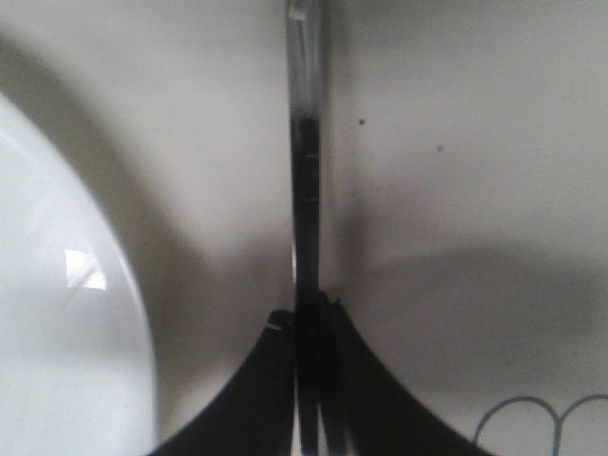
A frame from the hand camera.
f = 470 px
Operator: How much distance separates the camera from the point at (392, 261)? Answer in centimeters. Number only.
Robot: 12.6
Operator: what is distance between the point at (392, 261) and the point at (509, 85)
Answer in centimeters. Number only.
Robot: 5.4
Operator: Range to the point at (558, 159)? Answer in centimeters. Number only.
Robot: 12.2
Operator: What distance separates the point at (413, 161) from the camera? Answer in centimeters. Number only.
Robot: 12.2
